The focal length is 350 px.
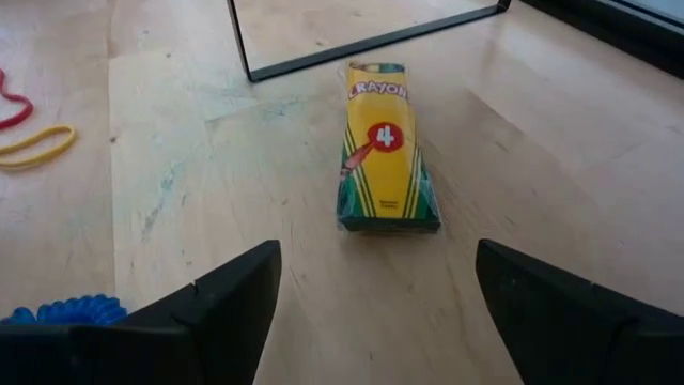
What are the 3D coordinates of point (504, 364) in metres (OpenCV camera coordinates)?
(0.048, 0.051, 0.103)

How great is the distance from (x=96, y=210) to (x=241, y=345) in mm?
110

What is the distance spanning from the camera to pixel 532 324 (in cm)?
7.9

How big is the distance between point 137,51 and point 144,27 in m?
0.04

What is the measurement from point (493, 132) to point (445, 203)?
0.182 ft

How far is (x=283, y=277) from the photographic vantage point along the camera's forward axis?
0.404 feet

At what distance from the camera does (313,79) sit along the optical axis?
0.21 meters

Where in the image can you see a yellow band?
(37,144)

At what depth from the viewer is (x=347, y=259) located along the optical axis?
12.7 centimetres

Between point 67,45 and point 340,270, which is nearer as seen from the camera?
point 340,270

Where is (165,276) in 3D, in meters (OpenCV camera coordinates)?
(-0.064, 0.030, 0.124)

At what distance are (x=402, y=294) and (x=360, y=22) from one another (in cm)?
21.0

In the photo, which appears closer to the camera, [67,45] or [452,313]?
[452,313]

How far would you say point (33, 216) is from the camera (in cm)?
14.4

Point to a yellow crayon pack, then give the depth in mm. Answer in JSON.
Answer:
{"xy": [385, 151], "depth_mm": 134}

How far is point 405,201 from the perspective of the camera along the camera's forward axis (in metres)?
0.12

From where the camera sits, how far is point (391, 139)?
0.14 meters

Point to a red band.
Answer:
[12,97]

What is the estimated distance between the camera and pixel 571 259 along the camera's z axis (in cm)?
12.5
